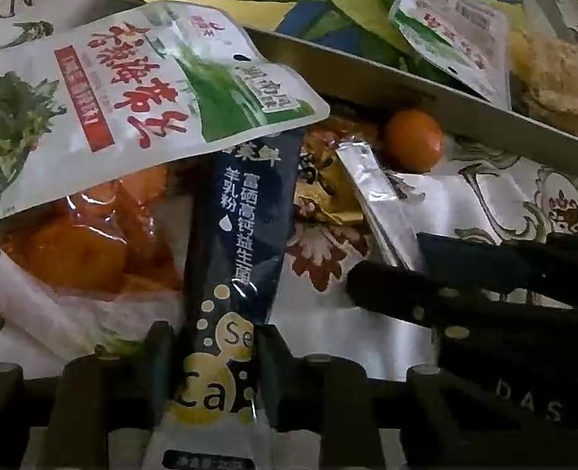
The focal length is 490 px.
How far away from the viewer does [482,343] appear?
0.394 ft

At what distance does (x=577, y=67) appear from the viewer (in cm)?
31.6

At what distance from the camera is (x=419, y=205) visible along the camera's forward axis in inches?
9.00

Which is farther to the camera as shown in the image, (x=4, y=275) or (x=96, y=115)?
(x=96, y=115)

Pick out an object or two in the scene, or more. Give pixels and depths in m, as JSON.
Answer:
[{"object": "dark blue stick sachet", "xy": [240, 247], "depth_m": 0.164}, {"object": "large seaweed pouch", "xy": [89, 109], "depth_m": 0.164}]

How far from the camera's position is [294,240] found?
193mm

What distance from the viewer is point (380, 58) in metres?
0.299

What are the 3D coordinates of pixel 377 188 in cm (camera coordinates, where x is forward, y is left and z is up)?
(21.3, -3.9, 2.0)

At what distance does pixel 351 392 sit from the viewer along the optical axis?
3.49 inches

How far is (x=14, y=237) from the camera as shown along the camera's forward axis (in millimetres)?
136

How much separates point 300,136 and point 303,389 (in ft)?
0.382

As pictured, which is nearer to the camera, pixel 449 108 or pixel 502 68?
pixel 449 108

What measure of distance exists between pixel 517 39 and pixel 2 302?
0.392 m

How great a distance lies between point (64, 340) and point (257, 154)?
94 mm

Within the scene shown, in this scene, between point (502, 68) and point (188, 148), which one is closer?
point (188, 148)

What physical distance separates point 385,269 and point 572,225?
17.8 cm

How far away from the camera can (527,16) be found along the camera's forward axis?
1.378 ft

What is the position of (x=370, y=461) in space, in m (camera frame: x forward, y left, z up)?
(0.066, -0.013, -0.033)
